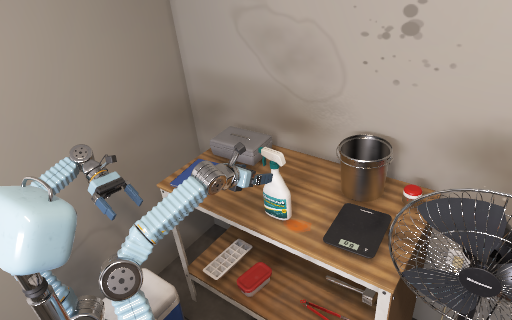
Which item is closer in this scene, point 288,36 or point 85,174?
point 85,174

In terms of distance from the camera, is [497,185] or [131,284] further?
[497,185]

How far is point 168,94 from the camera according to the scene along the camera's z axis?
1.87m

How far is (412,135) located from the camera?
1331mm

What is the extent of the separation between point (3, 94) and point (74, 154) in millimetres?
403

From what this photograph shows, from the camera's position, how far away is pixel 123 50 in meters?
1.60

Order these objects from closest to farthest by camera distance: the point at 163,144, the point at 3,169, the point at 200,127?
1. the point at 3,169
2. the point at 163,144
3. the point at 200,127

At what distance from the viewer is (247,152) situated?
159.1 centimetres

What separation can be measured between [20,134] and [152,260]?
40.73 inches

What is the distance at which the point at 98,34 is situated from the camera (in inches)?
58.91

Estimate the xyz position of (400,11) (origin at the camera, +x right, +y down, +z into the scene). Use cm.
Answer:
(45.6, -46.9, 115.5)

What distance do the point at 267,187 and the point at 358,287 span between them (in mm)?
766

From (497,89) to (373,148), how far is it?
44.0 cm

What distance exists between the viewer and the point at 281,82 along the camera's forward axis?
5.152ft

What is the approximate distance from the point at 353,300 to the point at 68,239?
1.31 m

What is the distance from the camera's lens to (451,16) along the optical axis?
1.08 meters

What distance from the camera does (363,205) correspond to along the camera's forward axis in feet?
4.38

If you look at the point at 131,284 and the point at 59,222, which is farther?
the point at 131,284

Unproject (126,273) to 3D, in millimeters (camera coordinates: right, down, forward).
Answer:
(-299, 262, 843)

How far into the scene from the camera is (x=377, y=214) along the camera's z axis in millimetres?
1263

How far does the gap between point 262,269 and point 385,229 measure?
0.72m

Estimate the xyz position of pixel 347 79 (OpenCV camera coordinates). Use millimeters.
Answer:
(345, -303, 1378)

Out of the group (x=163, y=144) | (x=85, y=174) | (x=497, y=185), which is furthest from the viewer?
(x=163, y=144)
